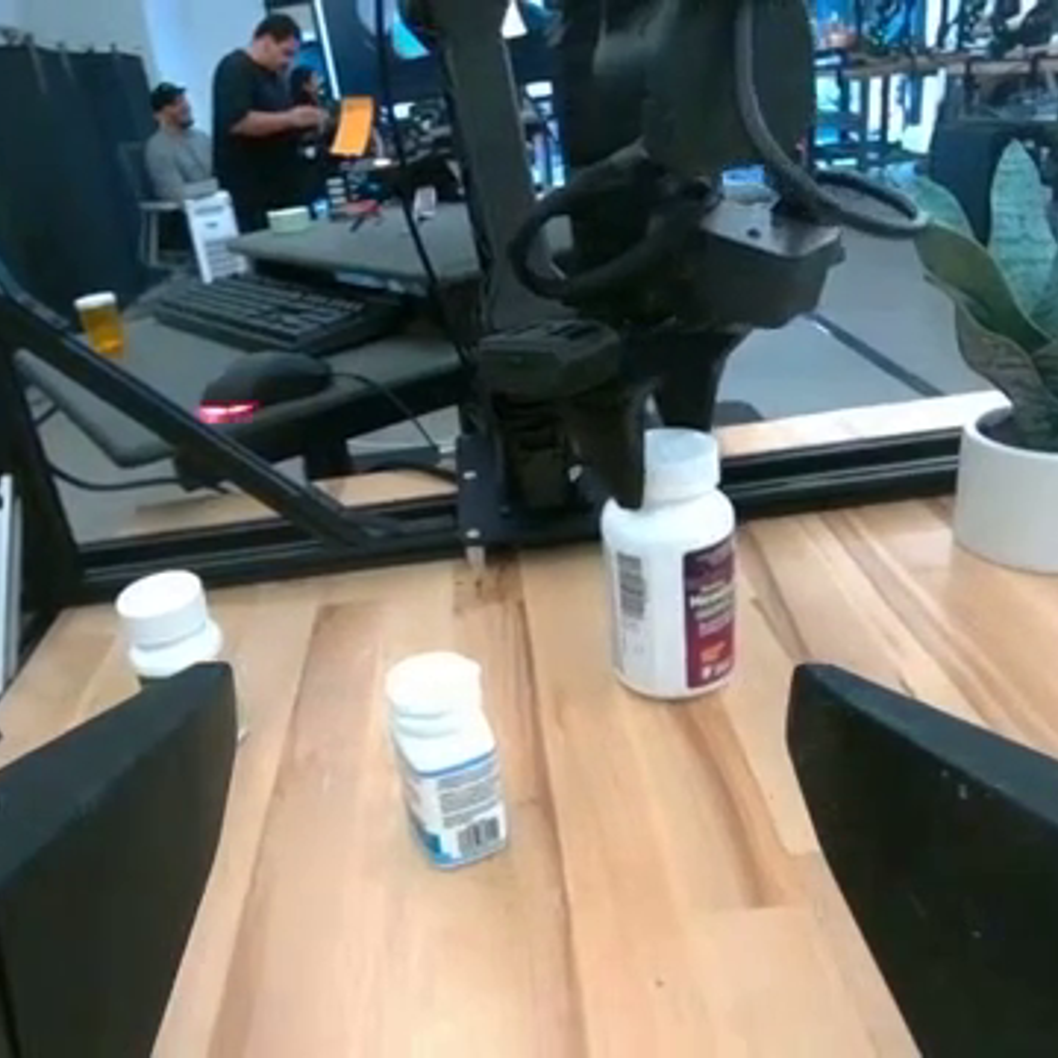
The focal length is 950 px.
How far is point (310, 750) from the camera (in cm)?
50.2
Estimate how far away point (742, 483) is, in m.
0.70
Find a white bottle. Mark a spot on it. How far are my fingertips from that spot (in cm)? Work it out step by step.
Where the fingertips would meet: at (527, 698), depth ≈ 10.9 cm
White bottle: at (674, 565), depth ≈ 45.7 cm
Ahead = object depth − fingertip depth = 45.7 − 10.9 = 34.8 cm
Right of the fingertips ≈ 10.4 cm
Down from the fingertips ≈ -0.4 cm
Distance = √(ahead² + right² + down²) = √(34.8² + 10.4² + (-0.4)²) = 36.3 cm
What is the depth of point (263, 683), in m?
0.57
